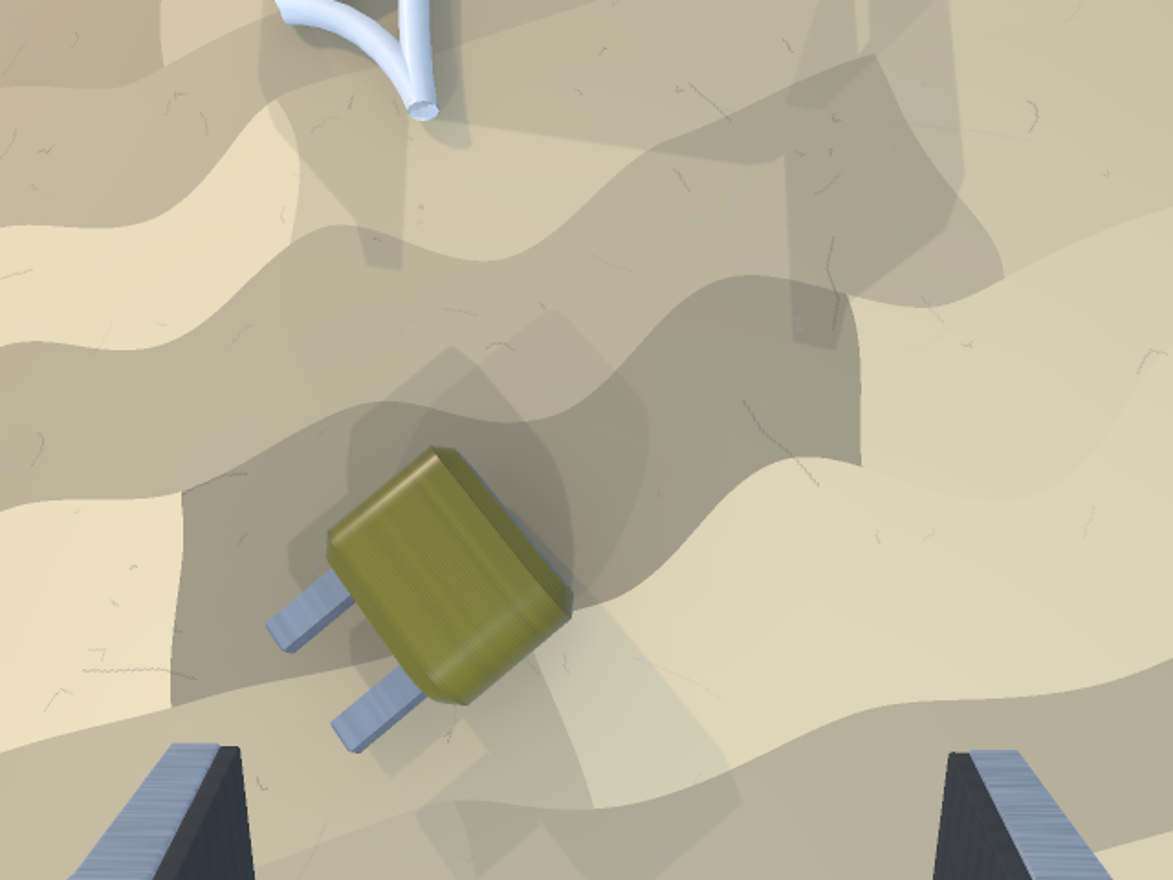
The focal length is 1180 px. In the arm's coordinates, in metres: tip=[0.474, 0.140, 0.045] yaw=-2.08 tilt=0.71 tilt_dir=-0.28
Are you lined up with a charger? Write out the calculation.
Charger: pixel (431, 591)
Spot straight below the gripper: (688, 838)
Gap right in the image ~ -0.038 m
Gap up in the image ~ 0.038 m
Image right, in the arm's axes = (cos(yaw), sin(yaw)) = (cos(-2.08), sin(-2.08)) = (-0.487, -0.873)
Image up, in the arm's axes = (-sin(yaw), cos(yaw)) = (0.873, -0.487)
Move = gap right * image right + gap up * image up = -0.038 * (-0.487, -0.873) + 0.038 * (0.873, -0.487) = (0.052, 0.015) m
Target = tip + move = (0.474, 0.140) + (0.052, 0.015) = (0.526, 0.155) m
Distance to move = sqrt(0.052**2 + 0.015**2) = 0.054 m
Lined up (within 0.02 m)? 0.054 >= 0.02, so no
